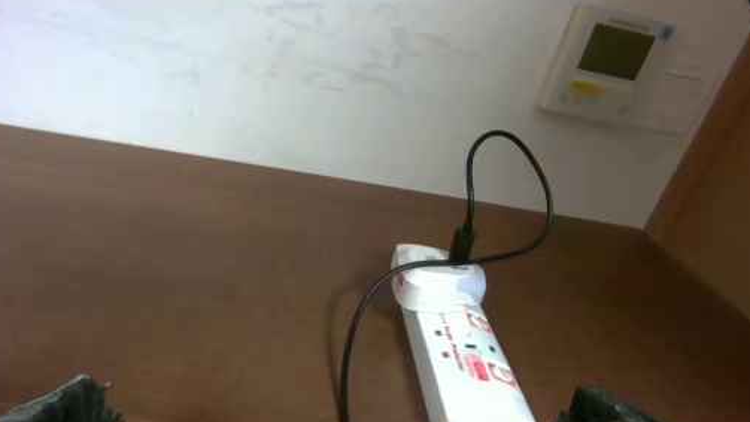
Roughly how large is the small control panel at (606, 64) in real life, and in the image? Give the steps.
Actual size ≈ 12.5 cm
Endpoints: (591, 117), (621, 13)
Apparent size = √((621 − 591)² + (117 − 13)²) = 108 px
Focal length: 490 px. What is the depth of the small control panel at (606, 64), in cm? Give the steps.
Depth = focal length × actual size / apparent size = 490 × 12.5 / 108 = 56.7 cm
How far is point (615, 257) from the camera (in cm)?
61.6
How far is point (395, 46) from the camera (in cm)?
56.8
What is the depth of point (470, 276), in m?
0.37
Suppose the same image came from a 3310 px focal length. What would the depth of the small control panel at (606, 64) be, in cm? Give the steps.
Depth = focal length × actual size / apparent size = 3310 × 12.5 / 108 = 383.1 cm
